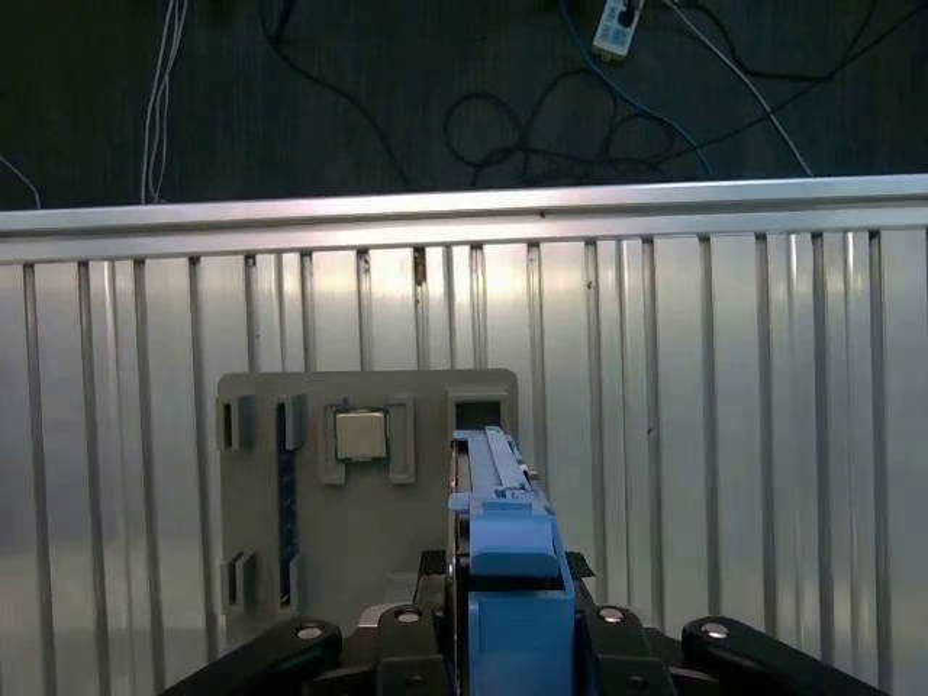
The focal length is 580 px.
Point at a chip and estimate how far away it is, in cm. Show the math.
Location: (360, 432)
Opposite edges: (361, 409), (361, 461)
Size in the image = 461 - 409 = 52 px
Physical size ≈ 3.5 cm
Distance from the camera = focal length * physical size / size in the image = 580 * 3.5 / 52 = 39.0 cm
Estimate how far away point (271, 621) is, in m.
0.400
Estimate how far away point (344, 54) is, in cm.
122.9
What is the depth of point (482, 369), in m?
0.397
